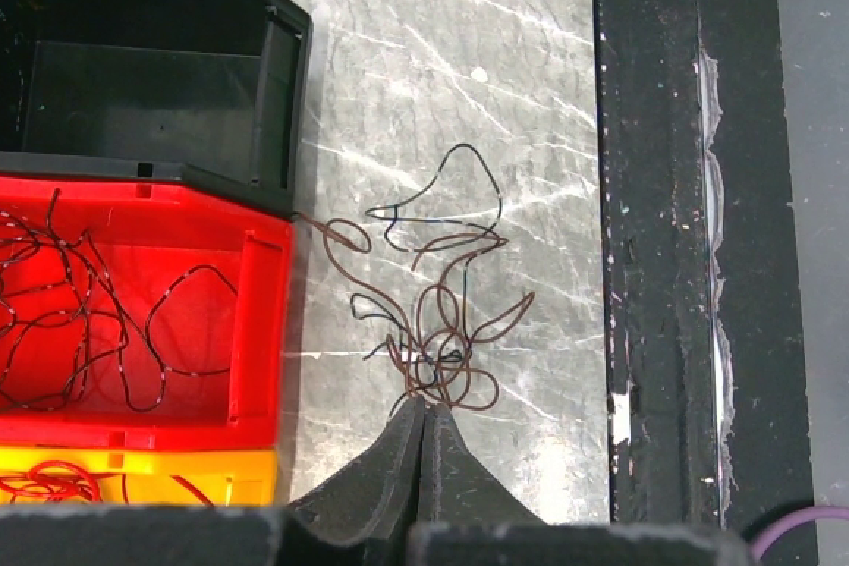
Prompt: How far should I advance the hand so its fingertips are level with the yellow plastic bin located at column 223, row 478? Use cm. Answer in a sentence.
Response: The approach depth from the fingertips to the yellow plastic bin located at column 223, row 478 is about 4.5 cm.

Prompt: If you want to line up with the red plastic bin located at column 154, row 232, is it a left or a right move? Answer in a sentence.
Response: For alignment with the red plastic bin located at column 154, row 232, the direction of travel is left.

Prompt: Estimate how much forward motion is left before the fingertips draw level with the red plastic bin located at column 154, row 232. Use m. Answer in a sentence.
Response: Ignoring sideways offset, the red plastic bin located at column 154, row 232 is ahead of the fingertips along the gripper's pointing direction by 0.157 m.

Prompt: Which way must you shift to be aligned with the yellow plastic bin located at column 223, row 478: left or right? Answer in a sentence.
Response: Relative to the end effector, the yellow plastic bin located at column 223, row 478 falls on the left.

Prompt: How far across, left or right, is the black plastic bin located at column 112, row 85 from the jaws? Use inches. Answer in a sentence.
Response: The horizontal offset in the image from the tool tip to the black plastic bin located at column 112, row 85 is 7.9 in left.

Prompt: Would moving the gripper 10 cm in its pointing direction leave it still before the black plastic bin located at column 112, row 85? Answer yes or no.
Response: yes

